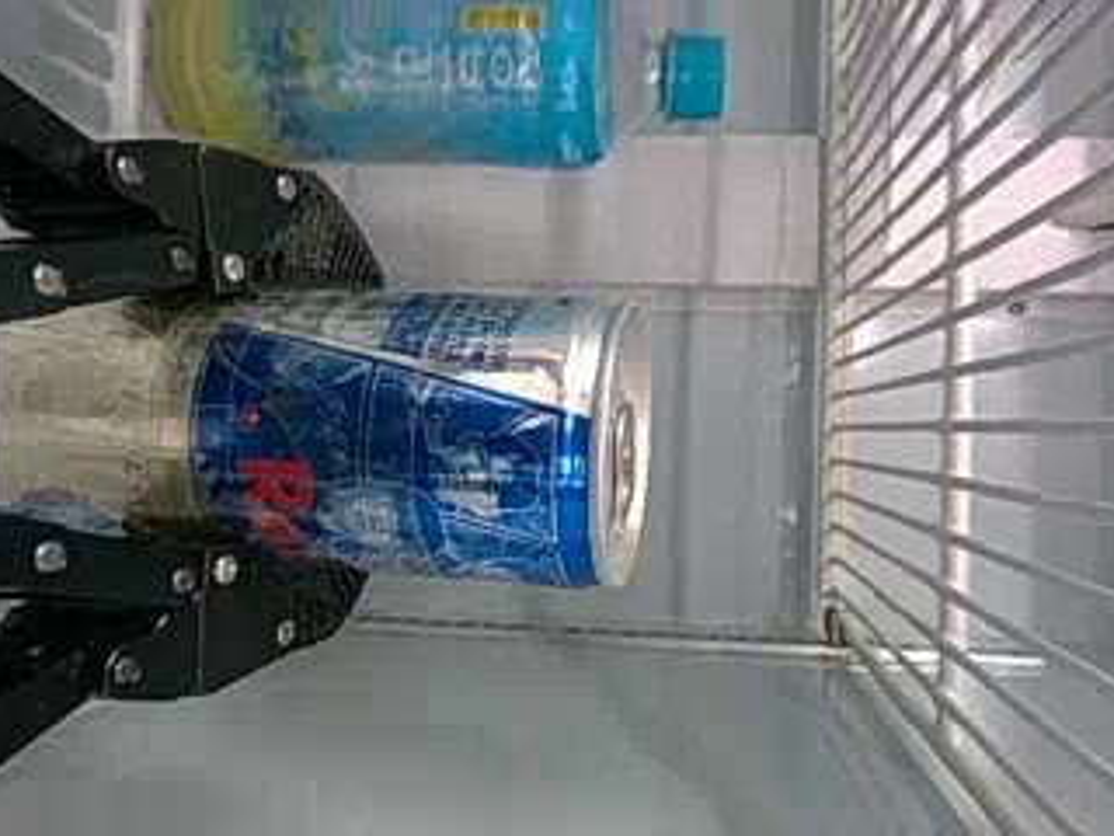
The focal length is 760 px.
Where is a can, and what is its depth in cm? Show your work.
Pixel: (412, 437)
Endpoints: (421, 294), (421, 569)
Size in the image = 569 - 294 = 275 px
Actual size ≈ 4.9 cm
Depth = focal length × actual size / size in the image = 760 × 4.9 / 275 = 13.5 cm
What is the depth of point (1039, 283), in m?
0.18
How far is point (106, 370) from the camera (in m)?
0.13
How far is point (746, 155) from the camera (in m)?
0.41
